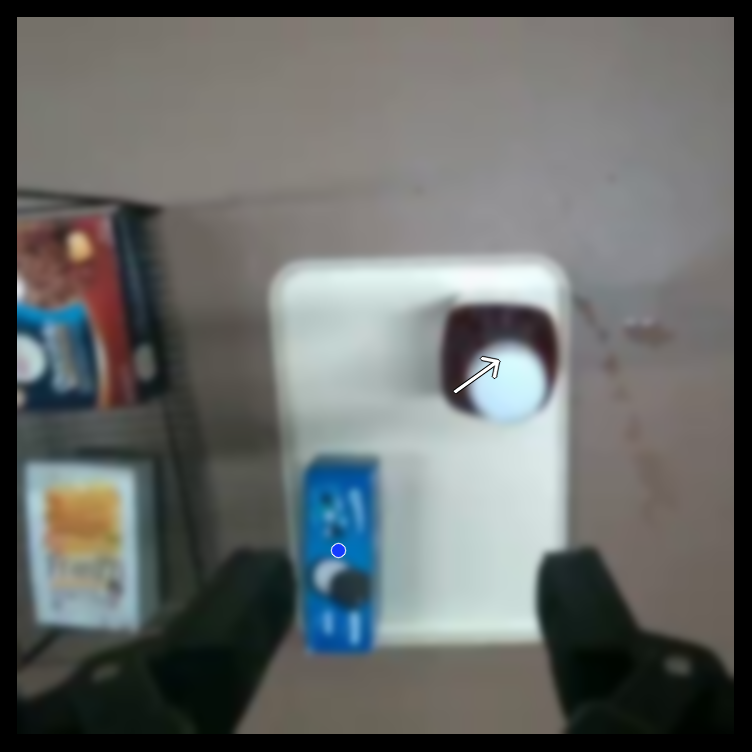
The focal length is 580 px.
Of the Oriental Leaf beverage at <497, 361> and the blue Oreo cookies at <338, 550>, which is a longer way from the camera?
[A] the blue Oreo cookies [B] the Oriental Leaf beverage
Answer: A
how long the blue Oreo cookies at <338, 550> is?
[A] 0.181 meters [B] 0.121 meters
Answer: A
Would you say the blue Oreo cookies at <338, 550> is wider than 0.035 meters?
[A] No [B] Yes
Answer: B
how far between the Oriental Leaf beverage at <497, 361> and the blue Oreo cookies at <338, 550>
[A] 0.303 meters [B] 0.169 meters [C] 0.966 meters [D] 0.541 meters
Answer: A
